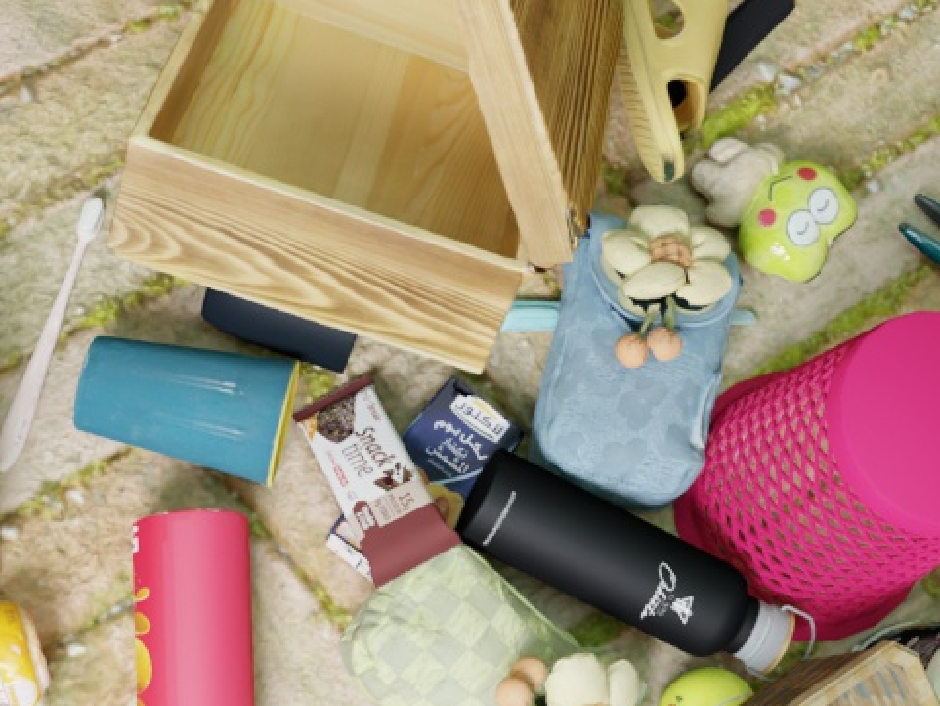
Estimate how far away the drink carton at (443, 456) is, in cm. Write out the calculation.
Opposite edges: (490, 399), (353, 569)
Actual span across the view ≈ 13.6 cm
Span in the image = sqrt((490 - 353)^2 + (569 - 399)^2) = 218 px
Focal length ≈ 1790 px
Depth = focal length * actual span / span in the image = 1790 * 13.6 / 218 = 111.7 cm
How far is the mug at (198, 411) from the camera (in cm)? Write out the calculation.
Opposite edges: (80, 372), (285, 430)
Actual span across the view ≈ 12.8 cm
Span in the image = sqrt((285 - 80)^2 + (430 - 372)^2) = 213 px
Depth = focal length * actual span / span in the image = 1790 * 12.8 / 213 = 107.6 cm
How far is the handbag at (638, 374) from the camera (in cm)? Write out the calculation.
Opposite edges: (678, 208), (597, 492)
Actual span across the view ≈ 18.6 cm
Span in the image = sqrt((678 - 597)^2 + (492 - 208)^2) = 295 px
Depth = focal length * actual span / span in the image = 1790 * 18.6 / 295 = 112.9 cm
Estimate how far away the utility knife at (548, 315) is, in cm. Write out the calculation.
Opposite edges: (506, 317), (757, 317)
Actual span across the view ≈ 16.9 cm
Span in the image = 757 - 506 = 251 px
Depth = focal length * actual span / span in the image = 1790 * 16.9 / 251 = 120.5 cm
